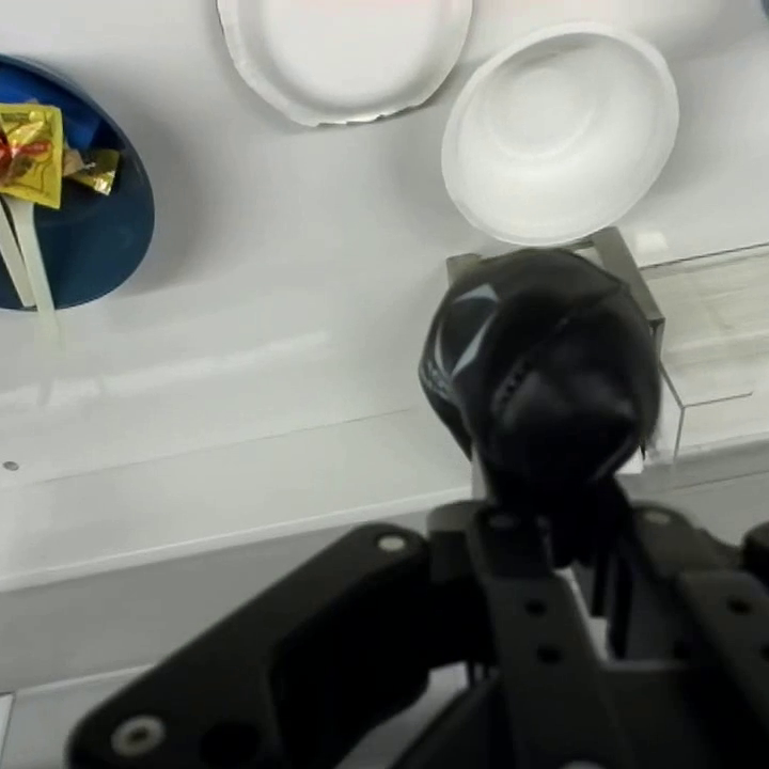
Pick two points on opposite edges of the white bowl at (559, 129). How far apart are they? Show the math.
Physical size ≈ 15.6 cm
Opposite edges: (447, 191), (673, 78)
Apparent size = √((673 - 447)² + (191 - 78)²) = 253 px
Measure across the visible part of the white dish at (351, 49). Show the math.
Physical size ≈ 13.7 cm
Opposite edges: (233, 64), (455, 64)
Apparent size = 455 - 233 = 222 px
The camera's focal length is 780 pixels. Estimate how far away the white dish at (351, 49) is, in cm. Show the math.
Depth = focal length × physical size / apparent size = 780 × 13.7 / 222 = 48.1 cm
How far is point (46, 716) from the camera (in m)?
0.613
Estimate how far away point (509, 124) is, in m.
0.541
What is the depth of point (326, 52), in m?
0.468
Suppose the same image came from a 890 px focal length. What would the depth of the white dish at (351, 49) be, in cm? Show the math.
Depth = focal length × physical size / apparent size = 890 × 13.7 / 222 = 54.9 cm
